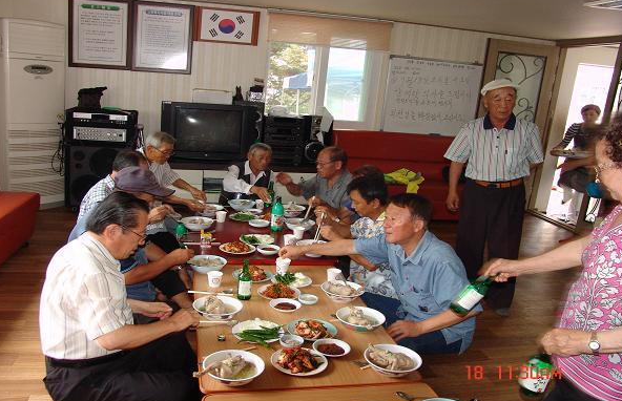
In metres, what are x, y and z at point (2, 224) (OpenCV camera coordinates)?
(-2.40, 0.18, 3.98)

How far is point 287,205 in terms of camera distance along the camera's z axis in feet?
13.5

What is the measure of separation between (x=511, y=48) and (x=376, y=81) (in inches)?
77.9

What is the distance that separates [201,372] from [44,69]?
491cm

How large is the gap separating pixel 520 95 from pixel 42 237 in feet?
21.0

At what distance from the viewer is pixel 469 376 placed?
10.5 feet

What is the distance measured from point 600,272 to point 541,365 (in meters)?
0.41

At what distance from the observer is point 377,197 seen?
309cm

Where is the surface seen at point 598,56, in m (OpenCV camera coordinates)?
(4.23, -2.13, 7.51)

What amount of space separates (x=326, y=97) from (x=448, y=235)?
7.83 ft

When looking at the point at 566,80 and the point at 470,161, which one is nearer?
the point at 470,161

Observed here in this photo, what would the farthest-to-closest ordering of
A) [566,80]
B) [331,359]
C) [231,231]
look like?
[566,80] → [231,231] → [331,359]

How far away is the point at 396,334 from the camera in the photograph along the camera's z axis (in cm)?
227

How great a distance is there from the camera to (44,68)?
5472 millimetres

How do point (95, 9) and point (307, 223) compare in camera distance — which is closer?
point (307, 223)

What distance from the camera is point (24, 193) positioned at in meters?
4.71

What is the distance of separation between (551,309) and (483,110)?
360 centimetres

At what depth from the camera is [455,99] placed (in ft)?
23.2

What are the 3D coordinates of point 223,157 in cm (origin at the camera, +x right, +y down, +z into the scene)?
(-101, -49, 589)

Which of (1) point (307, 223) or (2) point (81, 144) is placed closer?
(1) point (307, 223)

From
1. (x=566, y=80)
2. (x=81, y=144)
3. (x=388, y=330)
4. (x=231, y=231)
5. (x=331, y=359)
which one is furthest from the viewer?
(x=566, y=80)

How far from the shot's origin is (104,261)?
6.35 feet

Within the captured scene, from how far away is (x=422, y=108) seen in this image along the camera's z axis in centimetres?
702
